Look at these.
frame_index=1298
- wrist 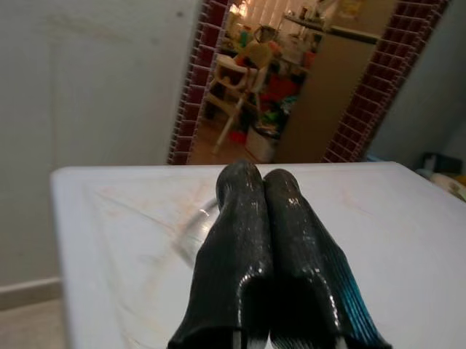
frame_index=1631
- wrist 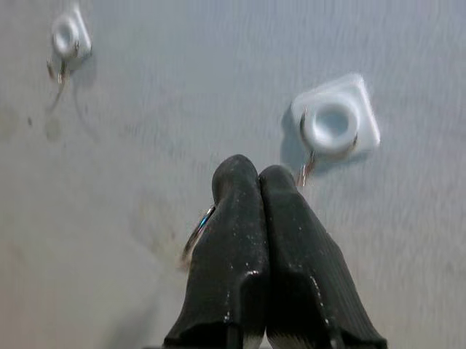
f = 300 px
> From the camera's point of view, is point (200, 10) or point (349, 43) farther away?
point (200, 10)
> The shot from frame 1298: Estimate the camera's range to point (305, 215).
70 mm
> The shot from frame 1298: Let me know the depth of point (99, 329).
199 mm
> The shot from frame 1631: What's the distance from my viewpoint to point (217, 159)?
201 mm
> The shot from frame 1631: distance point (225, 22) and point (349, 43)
78 mm
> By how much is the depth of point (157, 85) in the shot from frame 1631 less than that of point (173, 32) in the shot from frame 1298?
548 mm
